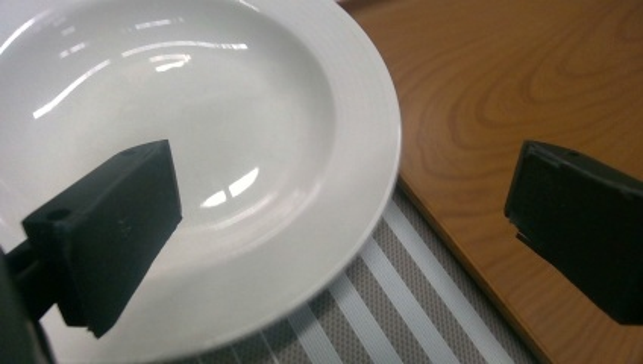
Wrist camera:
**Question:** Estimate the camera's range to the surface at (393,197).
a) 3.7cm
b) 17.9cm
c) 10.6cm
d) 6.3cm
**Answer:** b

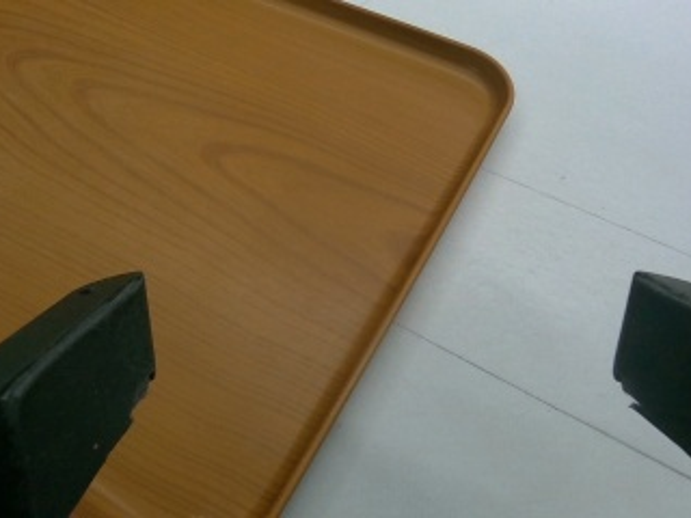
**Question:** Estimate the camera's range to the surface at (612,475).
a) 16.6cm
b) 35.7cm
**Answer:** a

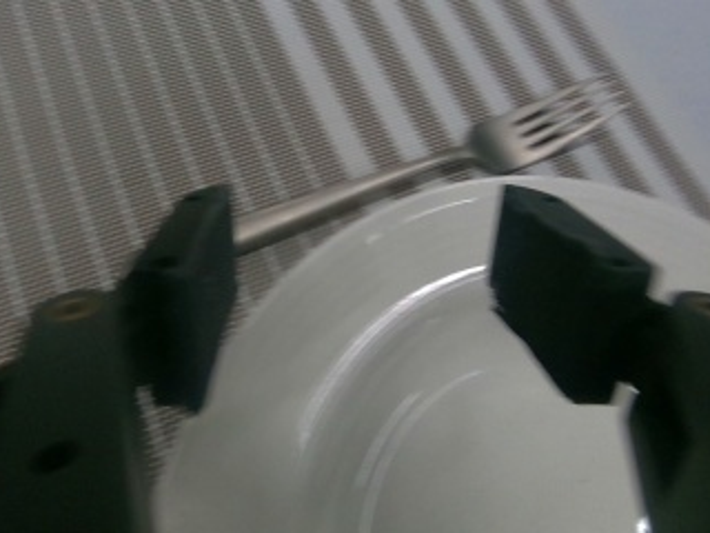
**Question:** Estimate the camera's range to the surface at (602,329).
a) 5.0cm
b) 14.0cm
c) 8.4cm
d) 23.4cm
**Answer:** c

